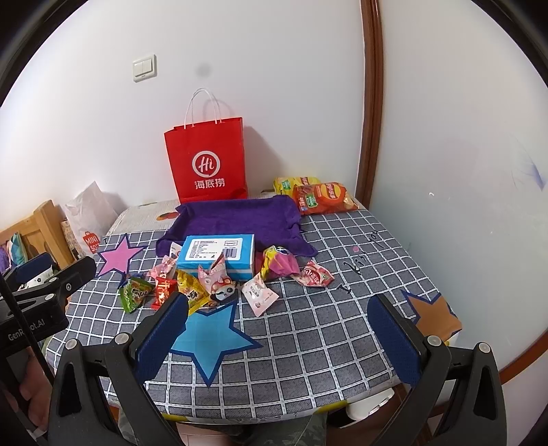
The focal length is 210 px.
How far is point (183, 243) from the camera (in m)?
0.471
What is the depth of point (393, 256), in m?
0.467
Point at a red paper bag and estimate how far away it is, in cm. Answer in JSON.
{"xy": [204, 152], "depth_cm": 54.9}
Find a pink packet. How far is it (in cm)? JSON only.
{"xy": [259, 296], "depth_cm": 36.3}
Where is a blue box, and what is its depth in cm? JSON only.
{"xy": [200, 249], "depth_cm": 41.2}
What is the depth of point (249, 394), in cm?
23.5
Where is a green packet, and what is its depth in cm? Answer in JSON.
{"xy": [136, 288], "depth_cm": 33.9}
